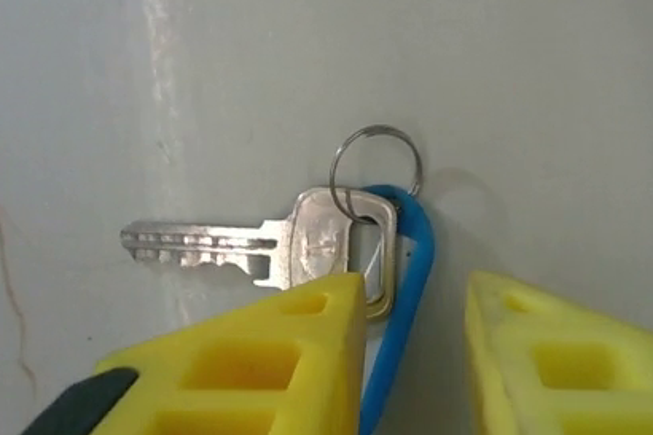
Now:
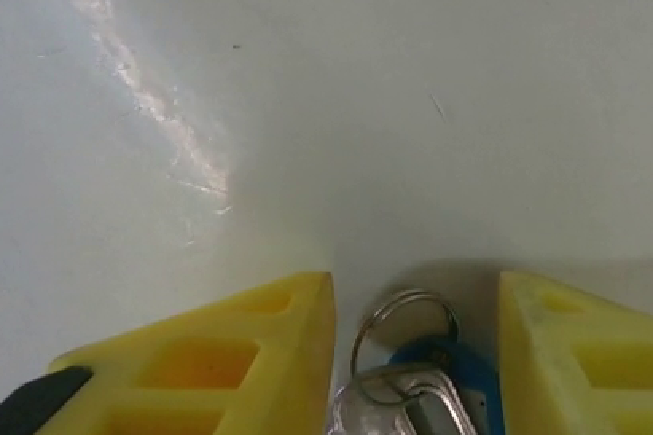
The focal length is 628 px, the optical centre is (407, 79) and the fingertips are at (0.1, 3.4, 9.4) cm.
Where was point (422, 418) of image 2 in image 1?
[358, 242]
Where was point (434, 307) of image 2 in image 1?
[403, 151]
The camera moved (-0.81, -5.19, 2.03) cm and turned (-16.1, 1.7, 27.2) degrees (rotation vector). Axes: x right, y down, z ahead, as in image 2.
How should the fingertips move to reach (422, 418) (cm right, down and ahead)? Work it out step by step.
In image 1: (358, 242)
Lens distortion: small
With the camera's turn undone = (358, 242) rotated by (16.1, -1.7, -27.2) degrees = (379, 77)
Parallax in y = 77 - 418 = -341 px
Pixels from centre = 77 - 79 = -2 px
Depth = (focal length * move down - pixels from centre * move ahead) / parallax = (628 * (-5.19) - (-2) * 2.03) / (-341) = (-3259.32 - (-4.06)) / (-341) = -3255.26 / (-341) = 9.5 cm
Right of the camera = (x - centre x) * depth / focal length = (422 - 407) * 9.5 / 628 = 0.2 cm
Down from the camera = (y - centre y) * depth / focal length = (418 - 79) * 9.5 / 628 = 5.1 cm
From the fingertips = (right, down, depth) - fingertips = (0.2, 5.1, 9.5) - (0.1, 3.4, 9.4) = (0.1, 1.7, 0.1) cm
Between the fingers? maybe
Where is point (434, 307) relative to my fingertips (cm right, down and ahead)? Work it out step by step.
In image 1: (403, 151)
Lens distortion: small
With the camera's turn undone = (403, 151) rotated by (16.1, -1.7, -27.2) degrees = (377, -22)
Parallax in y = -22 - 307 = -329 px
Pixels from centre = -22 - 79 = -101 px
Depth = (focal length * move down - pixels from centre * move ahead) / parallax = (628 * (-5.19) - (-101) * 2.03) / (-329) = (-3259.32 - (-205.03)) / (-329) = -3054.29 / (-329) = 9.3 cm
Right of the camera = (x - centre x) * depth / focal length = (434 - 407) * 9.3 / 628 = 0.4 cm
Down from the camera = (y - centre y) * depth / focal length = (307 - 79) * 9.3 / 628 = 3.4 cm
From the fingertips = (right, down, depth) - fingertips = (0.4, 3.4, 9.3) - (0.1, 3.4, 9.4) = (0.3, 0.0, -0.1) cm
Between the fingers? yes
